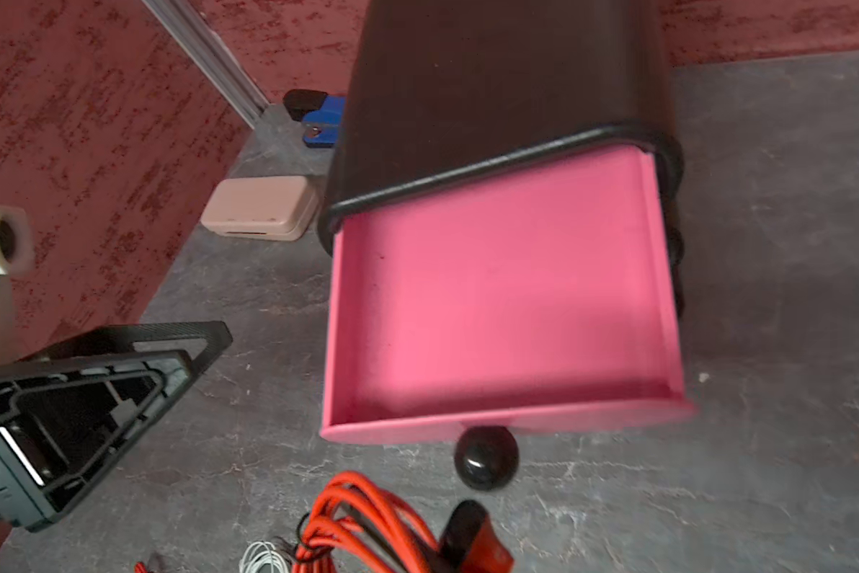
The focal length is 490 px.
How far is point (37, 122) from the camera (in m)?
0.568
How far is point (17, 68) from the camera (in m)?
0.545
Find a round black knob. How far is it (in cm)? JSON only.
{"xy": [488, 451], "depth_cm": 21.4}
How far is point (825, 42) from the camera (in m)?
0.412
